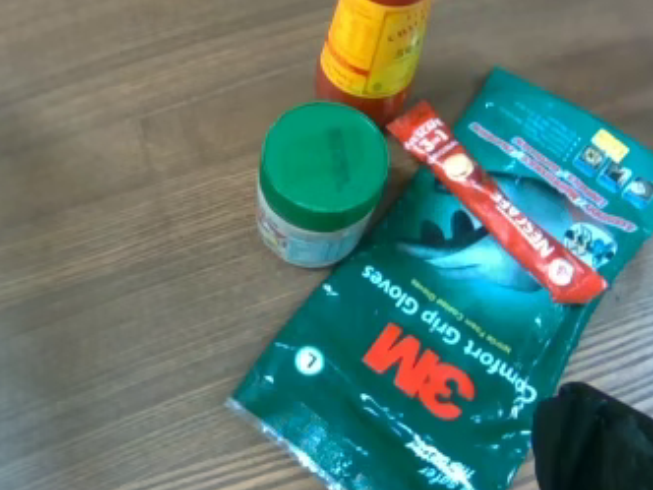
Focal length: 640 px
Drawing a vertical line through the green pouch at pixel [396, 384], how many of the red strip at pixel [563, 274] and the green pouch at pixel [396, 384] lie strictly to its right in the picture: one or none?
One.
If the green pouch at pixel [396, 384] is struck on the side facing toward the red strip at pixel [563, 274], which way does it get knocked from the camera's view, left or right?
Left.
